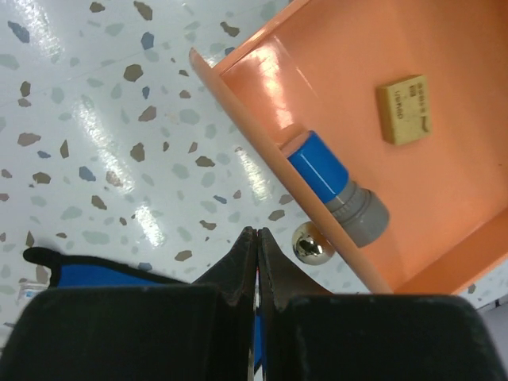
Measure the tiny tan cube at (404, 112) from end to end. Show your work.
Real span ≈ 3.3 cm
Edge pixels: (400, 79), (409, 141)
Apparent span = sqrt((409 - 400)^2 + (141 - 79)^2) = 63 px
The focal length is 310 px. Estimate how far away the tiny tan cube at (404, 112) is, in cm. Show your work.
Depth = focal length * real span / apparent span = 310 * 3.3 / 63 = 16.2 cm
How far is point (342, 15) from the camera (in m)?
0.154
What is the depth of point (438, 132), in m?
0.183
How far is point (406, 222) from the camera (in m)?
0.200
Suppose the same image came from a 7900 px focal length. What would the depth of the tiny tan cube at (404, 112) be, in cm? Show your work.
Depth = focal length * real span / apparent span = 7900 * 3.3 / 63 = 413.8 cm
